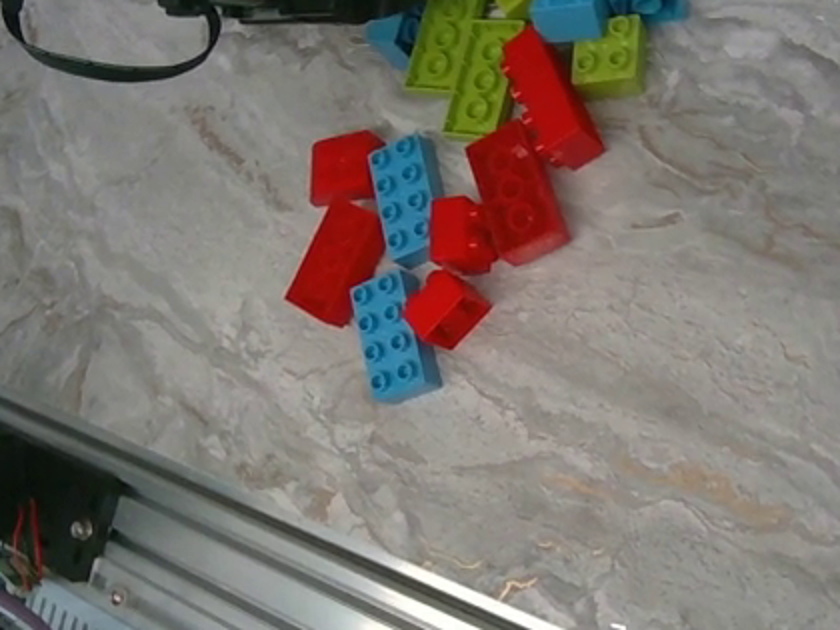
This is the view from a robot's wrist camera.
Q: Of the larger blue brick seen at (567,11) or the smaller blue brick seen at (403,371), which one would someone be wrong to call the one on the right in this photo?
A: the smaller blue brick
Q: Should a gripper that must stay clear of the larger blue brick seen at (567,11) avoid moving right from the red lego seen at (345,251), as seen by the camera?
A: yes
